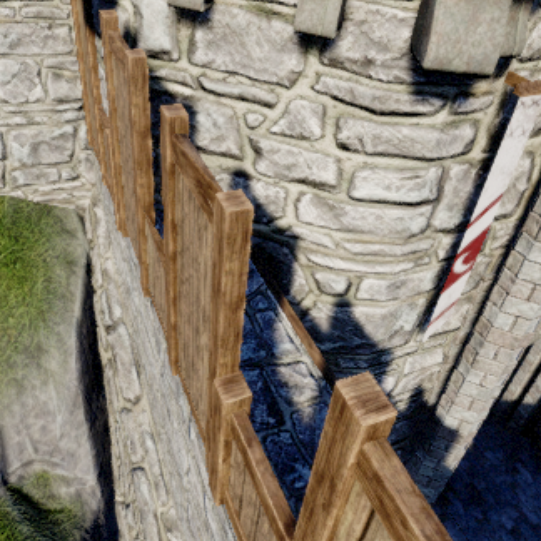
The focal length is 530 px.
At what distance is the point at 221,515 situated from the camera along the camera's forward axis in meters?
3.89

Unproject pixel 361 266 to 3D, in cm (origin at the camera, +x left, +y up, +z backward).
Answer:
(-89, 5, -526)

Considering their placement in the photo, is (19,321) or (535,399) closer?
(19,321)

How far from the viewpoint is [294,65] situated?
423 cm

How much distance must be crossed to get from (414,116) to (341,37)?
86cm

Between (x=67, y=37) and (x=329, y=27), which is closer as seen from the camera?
(x=329, y=27)

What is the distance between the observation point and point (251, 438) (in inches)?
111

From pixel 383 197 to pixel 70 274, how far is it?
4.86 m

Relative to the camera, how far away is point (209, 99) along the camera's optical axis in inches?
185

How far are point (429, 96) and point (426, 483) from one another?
6229 millimetres

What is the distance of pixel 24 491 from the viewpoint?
7.08 metres

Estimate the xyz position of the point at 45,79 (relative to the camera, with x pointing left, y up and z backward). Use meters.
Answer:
(2.84, 2.42, -6.59)

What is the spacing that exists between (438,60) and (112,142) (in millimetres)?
2978

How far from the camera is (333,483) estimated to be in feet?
5.84

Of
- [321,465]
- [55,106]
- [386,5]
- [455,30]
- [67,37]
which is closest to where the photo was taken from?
[321,465]

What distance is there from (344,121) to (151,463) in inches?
188

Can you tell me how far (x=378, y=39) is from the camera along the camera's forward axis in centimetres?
389

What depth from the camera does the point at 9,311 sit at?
7.01 metres

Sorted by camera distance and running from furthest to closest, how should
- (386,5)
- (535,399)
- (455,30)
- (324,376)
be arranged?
(535,399) > (324,376) > (386,5) > (455,30)

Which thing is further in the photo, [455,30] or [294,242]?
[294,242]

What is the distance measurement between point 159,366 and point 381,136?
3028 millimetres

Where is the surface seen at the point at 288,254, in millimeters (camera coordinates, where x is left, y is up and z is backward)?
(-171, 172, -5419)

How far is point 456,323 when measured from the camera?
6.52 meters
